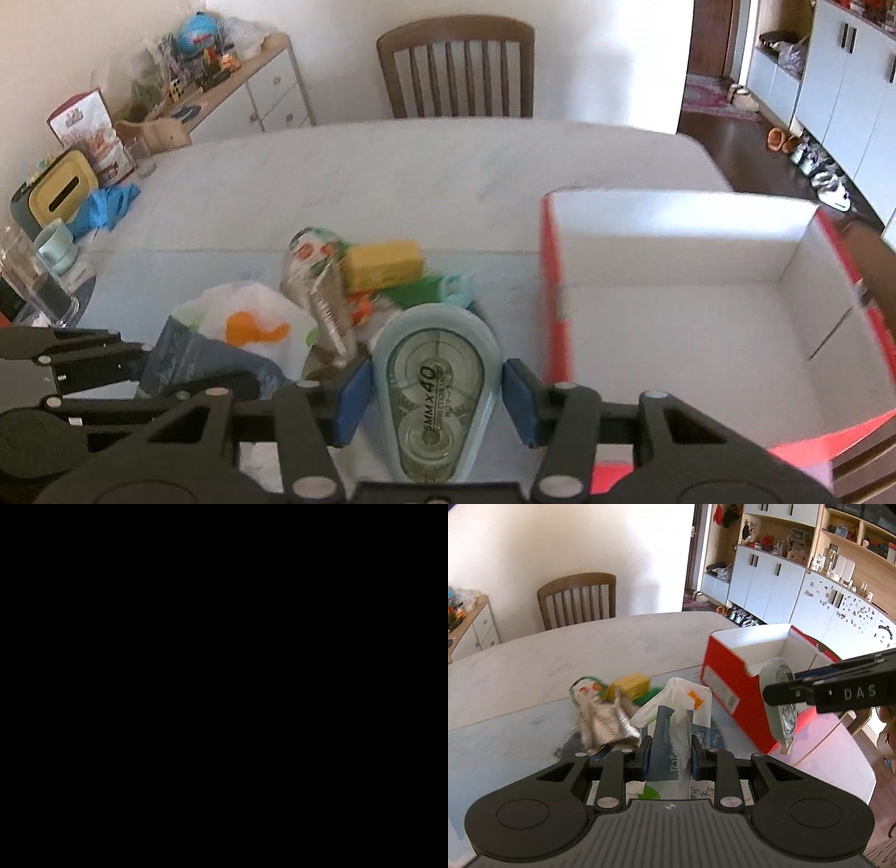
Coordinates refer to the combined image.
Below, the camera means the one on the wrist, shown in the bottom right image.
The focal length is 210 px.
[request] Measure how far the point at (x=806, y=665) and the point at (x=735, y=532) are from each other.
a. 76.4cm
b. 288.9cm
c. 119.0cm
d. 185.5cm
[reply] b
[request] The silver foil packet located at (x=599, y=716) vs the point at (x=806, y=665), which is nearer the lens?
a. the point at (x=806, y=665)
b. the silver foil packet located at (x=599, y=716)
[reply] b
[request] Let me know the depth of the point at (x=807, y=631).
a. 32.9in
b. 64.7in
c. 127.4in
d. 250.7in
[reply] b
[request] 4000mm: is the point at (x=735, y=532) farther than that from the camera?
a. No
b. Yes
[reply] a
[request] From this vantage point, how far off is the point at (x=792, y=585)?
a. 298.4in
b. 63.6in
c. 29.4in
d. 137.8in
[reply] b
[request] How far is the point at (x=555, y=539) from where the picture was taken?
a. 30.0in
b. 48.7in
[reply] a
